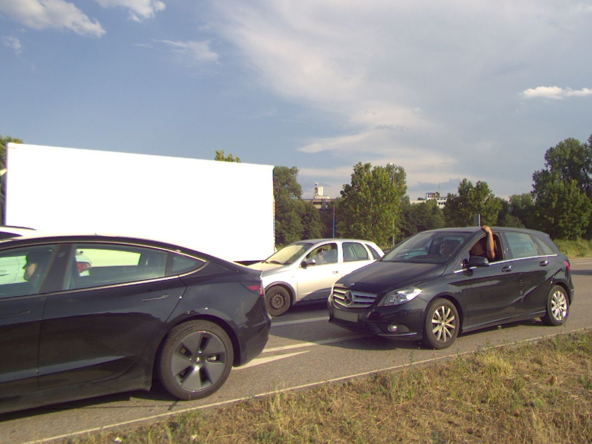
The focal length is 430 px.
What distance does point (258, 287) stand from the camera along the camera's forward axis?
14.1 feet

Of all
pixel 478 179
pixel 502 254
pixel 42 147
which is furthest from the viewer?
pixel 478 179

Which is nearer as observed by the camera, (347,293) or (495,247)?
(347,293)

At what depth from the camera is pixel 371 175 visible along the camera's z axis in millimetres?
42436

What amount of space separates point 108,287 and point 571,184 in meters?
62.1

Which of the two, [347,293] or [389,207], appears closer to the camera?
[347,293]

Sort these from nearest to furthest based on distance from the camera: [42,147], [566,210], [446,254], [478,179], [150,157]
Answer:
1. [446,254]
2. [42,147]
3. [150,157]
4. [478,179]
5. [566,210]

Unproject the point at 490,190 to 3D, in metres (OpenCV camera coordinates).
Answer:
(22.37, -3.52, 48.34)

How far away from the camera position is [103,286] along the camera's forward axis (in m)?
4.84

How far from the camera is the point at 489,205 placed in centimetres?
4637

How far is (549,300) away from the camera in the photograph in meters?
6.76

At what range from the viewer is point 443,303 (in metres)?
5.38

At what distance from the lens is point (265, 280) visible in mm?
4127

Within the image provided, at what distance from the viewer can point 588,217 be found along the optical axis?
64.6 m

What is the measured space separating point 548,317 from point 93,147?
9608 mm

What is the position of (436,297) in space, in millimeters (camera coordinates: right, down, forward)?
(1797, 921, 5378)

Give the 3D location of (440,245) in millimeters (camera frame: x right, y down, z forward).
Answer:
(2451, 383, 7143)

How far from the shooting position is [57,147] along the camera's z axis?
30.8 ft

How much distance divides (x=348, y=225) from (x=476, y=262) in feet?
119

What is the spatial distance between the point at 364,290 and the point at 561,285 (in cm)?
385

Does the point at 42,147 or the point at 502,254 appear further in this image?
the point at 42,147

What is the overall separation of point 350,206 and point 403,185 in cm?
631

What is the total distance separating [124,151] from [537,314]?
29.7 feet
